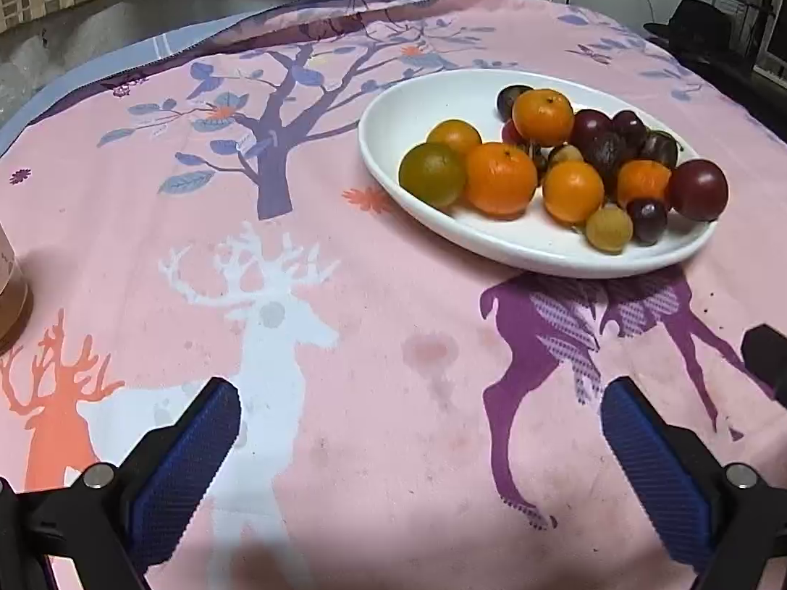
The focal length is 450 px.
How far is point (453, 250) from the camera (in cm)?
24.5
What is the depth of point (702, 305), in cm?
22.6
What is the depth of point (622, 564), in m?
0.129
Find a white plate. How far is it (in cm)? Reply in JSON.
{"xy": [399, 121], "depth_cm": 32.2}
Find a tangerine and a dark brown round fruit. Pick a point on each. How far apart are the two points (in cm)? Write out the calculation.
Tangerine: pixel (499, 173), depth ≈ 24.4 cm
Dark brown round fruit: pixel (697, 189), depth ≈ 22.1 cm
Difference across the image ≈ 11.7 cm
Depth difference = 24.4 - 22.1 = 2.3 cm
Straight-line distance = sqrt(difference across the image^2 + depth difference^2) = sqrt(11.7^2 + 2.3^2) = 11.9 cm
